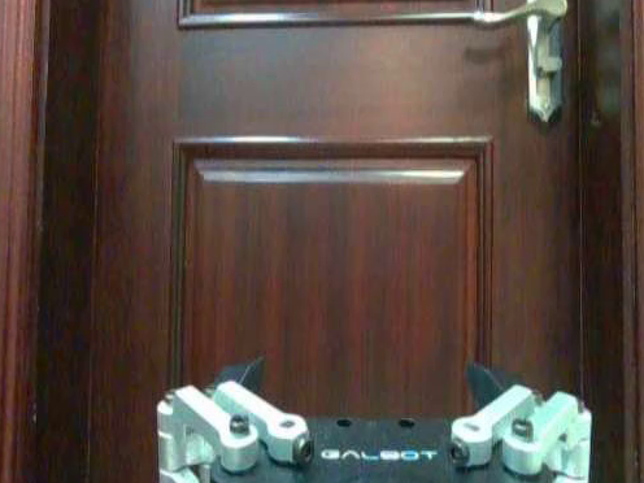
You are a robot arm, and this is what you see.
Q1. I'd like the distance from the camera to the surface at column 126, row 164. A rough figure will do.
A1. 604 mm

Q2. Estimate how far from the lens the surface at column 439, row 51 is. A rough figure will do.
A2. 558 mm

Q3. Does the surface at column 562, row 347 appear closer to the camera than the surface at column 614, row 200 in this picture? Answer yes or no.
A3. No

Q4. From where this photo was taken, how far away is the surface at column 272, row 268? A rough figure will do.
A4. 576 mm

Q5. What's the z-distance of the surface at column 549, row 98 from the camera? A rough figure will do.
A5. 527 mm

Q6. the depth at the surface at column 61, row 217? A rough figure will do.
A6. 547 mm

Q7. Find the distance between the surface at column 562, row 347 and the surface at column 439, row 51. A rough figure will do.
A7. 333 mm

